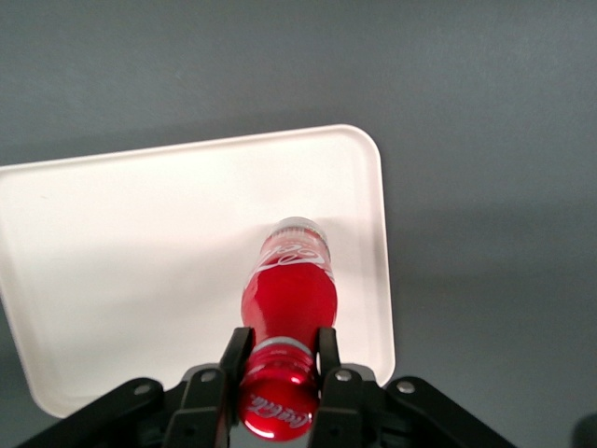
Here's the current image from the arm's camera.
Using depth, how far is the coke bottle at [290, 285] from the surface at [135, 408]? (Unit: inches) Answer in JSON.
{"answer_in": 3.7}
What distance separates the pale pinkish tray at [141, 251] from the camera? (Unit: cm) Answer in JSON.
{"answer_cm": 35.2}
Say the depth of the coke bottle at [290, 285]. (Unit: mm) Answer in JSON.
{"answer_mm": 180}
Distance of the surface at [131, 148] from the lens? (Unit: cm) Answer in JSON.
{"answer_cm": 33.4}
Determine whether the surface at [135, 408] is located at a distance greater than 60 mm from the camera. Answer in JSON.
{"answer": true}
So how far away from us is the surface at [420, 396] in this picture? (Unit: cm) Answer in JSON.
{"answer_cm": 9.7}
